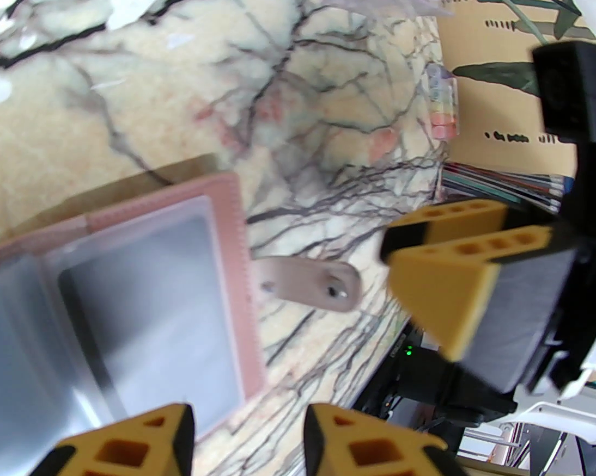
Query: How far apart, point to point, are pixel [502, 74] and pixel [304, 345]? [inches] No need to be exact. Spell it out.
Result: twenty-one inches
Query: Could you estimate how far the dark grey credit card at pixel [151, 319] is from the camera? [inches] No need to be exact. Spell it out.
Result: four inches
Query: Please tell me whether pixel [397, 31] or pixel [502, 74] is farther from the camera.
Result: pixel [502, 74]
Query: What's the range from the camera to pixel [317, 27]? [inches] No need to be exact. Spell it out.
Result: seven inches
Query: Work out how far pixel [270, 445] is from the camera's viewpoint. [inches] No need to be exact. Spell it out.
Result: eight inches
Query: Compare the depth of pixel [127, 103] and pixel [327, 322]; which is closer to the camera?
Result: pixel [127, 103]
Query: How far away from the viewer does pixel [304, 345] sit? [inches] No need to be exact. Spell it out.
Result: eight inches
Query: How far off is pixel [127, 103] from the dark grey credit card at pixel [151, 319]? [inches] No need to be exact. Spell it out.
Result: three inches
